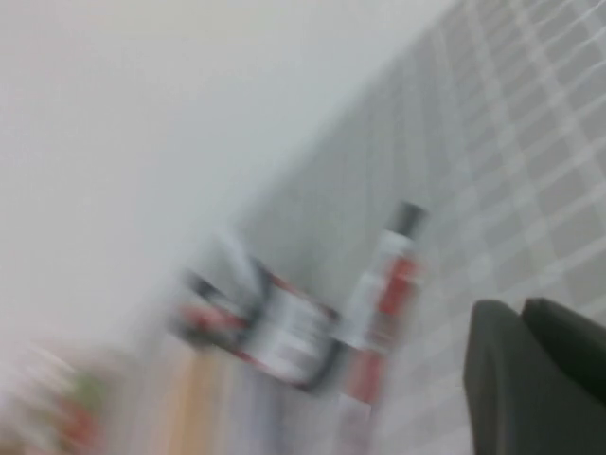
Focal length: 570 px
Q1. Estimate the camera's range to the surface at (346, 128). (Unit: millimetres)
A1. 769 millimetres.

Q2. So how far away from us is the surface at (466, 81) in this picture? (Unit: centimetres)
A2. 56.4 centimetres.

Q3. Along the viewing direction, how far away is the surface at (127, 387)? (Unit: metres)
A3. 0.959 metres.

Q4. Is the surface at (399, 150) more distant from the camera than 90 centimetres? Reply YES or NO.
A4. NO.

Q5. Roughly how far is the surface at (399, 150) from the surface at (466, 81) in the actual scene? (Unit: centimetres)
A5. 9.5 centimetres.

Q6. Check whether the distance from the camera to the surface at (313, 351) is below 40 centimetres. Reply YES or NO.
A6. NO.

